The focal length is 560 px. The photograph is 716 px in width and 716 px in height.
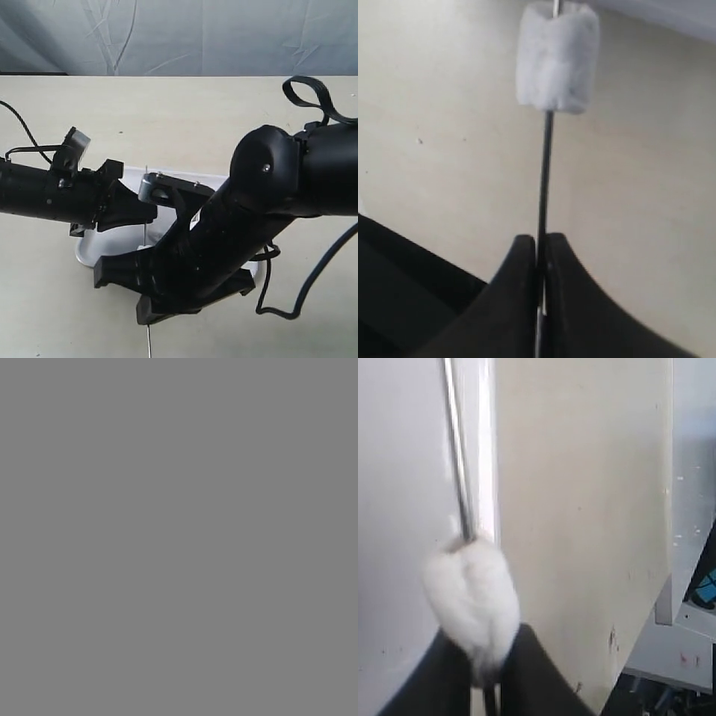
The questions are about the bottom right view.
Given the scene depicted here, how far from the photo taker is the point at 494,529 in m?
0.28

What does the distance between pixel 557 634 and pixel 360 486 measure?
23.9cm

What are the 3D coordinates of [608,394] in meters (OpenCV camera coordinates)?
(0.064, -0.130, 0.513)

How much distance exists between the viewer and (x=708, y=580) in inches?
64.12

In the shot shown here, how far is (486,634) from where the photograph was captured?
108 millimetres

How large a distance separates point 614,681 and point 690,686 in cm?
125.5

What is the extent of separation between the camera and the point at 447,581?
0.11 m

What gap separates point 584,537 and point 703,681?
1379 millimetres

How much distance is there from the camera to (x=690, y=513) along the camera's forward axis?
1.03 metres

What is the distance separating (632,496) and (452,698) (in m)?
0.55

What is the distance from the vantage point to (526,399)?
341 millimetres

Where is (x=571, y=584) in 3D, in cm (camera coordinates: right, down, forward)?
(2.6, 3.6, 43.0)

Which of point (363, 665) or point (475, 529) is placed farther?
point (475, 529)

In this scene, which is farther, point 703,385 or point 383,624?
point 703,385

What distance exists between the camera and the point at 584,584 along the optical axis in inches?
18.13

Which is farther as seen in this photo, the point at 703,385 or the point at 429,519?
the point at 703,385

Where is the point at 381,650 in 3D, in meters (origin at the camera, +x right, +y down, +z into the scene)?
(-0.059, 0.043, 0.209)

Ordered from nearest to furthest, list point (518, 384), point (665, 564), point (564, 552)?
1. point (518, 384)
2. point (564, 552)
3. point (665, 564)

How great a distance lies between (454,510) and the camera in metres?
0.26

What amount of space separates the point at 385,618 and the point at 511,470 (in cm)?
13.8

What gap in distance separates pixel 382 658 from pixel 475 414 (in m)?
0.12

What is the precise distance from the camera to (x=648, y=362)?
0.67m

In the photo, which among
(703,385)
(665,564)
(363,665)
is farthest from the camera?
(703,385)
